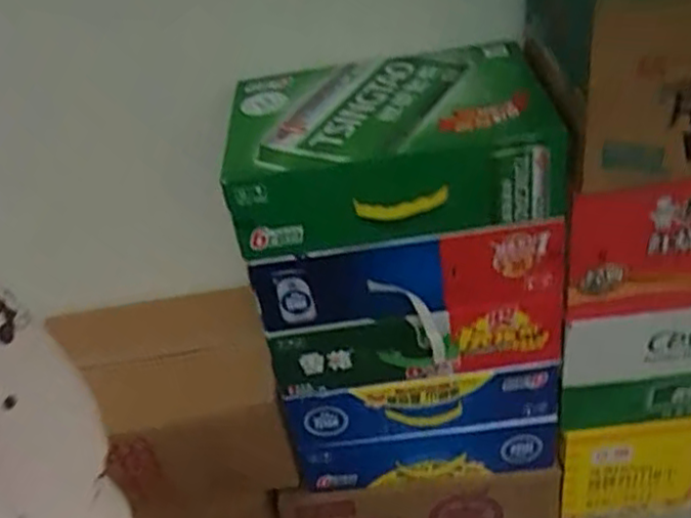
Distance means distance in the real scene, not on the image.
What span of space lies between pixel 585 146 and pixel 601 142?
0.026 m

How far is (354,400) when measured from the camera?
3.455 feet

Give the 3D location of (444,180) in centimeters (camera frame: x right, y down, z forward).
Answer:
(12.6, -9.9, 91.5)

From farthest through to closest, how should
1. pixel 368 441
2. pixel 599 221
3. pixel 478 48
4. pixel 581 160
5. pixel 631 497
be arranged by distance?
pixel 631 497, pixel 368 441, pixel 478 48, pixel 599 221, pixel 581 160

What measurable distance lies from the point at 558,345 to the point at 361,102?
440 millimetres

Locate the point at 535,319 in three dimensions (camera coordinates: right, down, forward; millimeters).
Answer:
(267, 85, 1011)

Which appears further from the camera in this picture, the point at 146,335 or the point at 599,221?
the point at 146,335

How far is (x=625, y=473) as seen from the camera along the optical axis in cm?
120.6

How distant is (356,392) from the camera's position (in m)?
1.044

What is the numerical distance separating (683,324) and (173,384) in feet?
2.468

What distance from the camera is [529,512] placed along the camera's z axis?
1.232 meters

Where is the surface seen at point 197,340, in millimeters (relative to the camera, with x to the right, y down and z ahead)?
(-214, 117, 1053)

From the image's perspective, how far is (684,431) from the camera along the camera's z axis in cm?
116.1

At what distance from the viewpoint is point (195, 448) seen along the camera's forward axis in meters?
1.141

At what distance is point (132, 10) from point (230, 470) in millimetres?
743

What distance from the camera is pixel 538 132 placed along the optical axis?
84.4cm

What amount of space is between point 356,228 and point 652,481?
73.5 cm

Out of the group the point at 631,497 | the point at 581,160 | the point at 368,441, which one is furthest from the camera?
the point at 631,497

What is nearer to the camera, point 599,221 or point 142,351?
point 599,221

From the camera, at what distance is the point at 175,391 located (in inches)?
43.45

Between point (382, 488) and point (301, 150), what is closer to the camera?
point (301, 150)

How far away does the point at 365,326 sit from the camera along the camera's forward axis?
965mm

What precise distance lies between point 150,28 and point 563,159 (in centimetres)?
46.8
